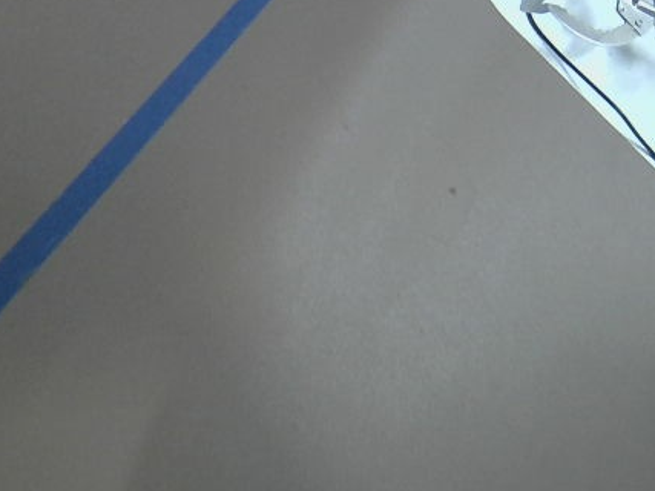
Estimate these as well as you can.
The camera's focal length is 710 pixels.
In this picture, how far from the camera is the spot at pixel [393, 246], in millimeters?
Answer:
302 mm
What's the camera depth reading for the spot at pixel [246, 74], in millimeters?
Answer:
291 mm
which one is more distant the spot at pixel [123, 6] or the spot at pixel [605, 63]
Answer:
the spot at pixel [605, 63]
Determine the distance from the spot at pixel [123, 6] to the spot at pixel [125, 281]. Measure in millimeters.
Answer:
108 mm
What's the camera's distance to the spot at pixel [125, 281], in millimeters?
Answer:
241 mm
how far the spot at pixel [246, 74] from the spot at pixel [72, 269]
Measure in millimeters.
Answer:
108 mm
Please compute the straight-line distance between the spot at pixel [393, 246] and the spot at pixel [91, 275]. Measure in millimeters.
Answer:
125 mm
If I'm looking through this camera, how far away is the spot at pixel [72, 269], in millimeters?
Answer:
234 mm
